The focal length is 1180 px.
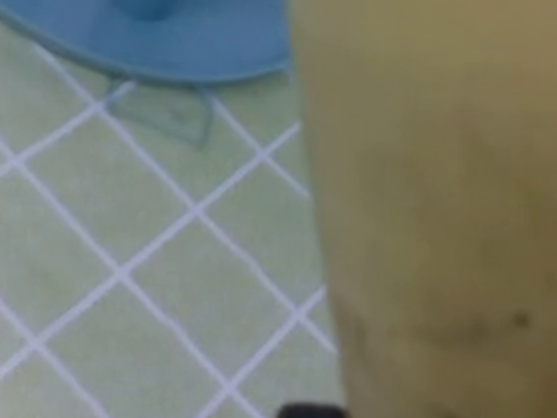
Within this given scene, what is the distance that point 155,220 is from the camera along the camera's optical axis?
0.354 metres

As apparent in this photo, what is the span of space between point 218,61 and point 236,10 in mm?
27

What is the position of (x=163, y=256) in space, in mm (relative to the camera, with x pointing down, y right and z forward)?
(14, -34, 350)

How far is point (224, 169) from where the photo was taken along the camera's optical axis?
377mm

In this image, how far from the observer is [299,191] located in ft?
1.268

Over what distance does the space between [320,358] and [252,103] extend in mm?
91

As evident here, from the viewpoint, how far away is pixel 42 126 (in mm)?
352

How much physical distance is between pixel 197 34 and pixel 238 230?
73 mm

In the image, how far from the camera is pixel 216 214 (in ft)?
1.202

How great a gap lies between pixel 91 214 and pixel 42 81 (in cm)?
4.7

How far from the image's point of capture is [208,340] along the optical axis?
1.127 feet

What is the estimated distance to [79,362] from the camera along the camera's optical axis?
32.1 cm

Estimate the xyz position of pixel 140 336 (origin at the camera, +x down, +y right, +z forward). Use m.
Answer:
(0.036, -0.039, 0.333)

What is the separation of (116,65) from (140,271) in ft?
0.225

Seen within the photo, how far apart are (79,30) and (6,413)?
0.129m

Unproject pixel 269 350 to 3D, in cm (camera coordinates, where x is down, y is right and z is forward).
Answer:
(4.2, -0.3, 35.1)

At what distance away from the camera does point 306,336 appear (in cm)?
36.0

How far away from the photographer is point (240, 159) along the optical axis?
382 mm
